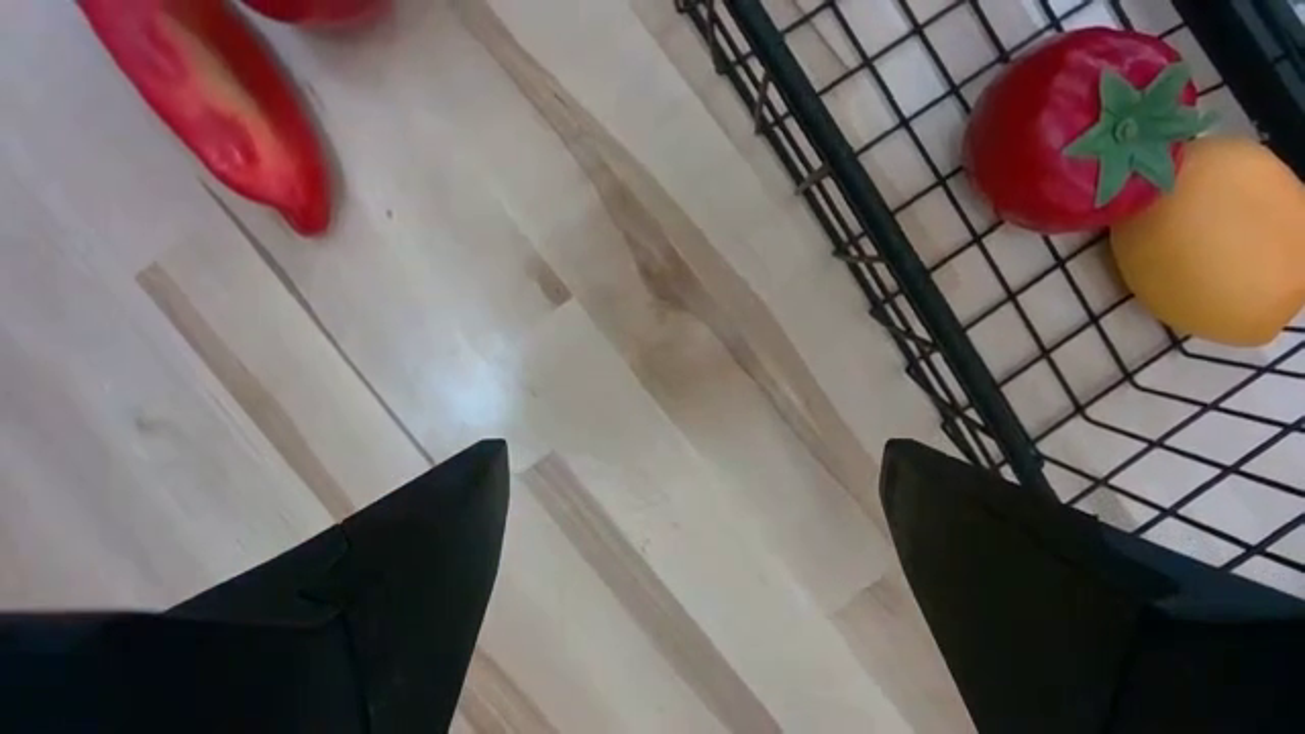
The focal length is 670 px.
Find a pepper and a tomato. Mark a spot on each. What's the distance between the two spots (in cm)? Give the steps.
Pepper: at (188, 51), depth ≈ 22.3 cm
Tomato: at (1085, 121), depth ≈ 21.0 cm
Gap across the image ≈ 29.8 cm
Depth gap = 22.3 − 21.0 = 1.3 cm
Distance = √(gap across the image² + depth gap²) = √(29.8² + 1.3²) = 29.8 cm
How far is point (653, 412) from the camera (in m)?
0.270
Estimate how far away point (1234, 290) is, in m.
0.228
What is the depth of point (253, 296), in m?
0.260
